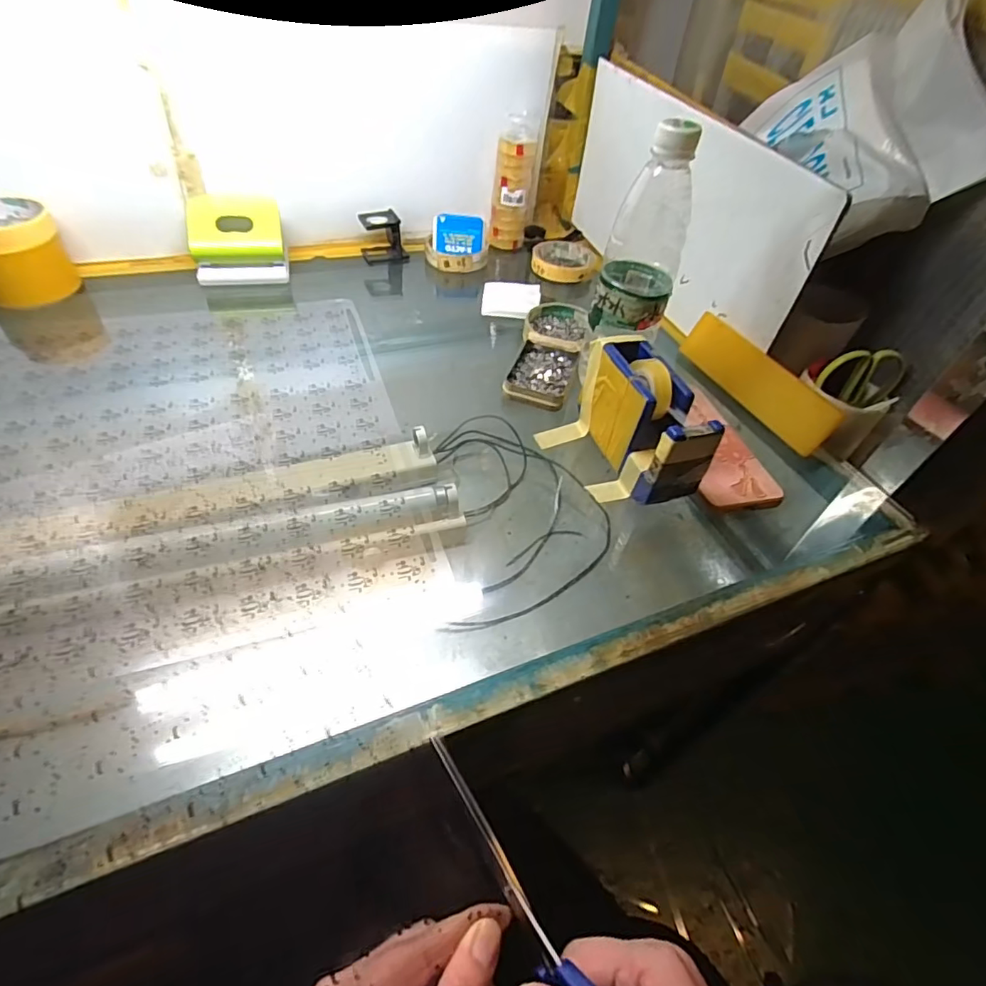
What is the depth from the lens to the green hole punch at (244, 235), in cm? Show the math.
Edge pixels: (187, 240), (284, 240)
Physical span across the line of sight ~ 11.3 cm
Apparent span = 284 - 187 = 97 px
Focal length ~ 530 px
Depth = focal length * physical span / apparent span = 530 * 11.3 / 97 = 61.7 cm
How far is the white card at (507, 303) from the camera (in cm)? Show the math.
Edge pixels: (481, 298), (540, 303)
Physical span across the line of sight ~ 7.2 cm
Apparent span = sqrt((540 - 481)**2 + (303 - 298)**2) = 59 px
Depth = focal length * physical span / apparent span = 530 * 7.2 / 59 = 64.7 cm
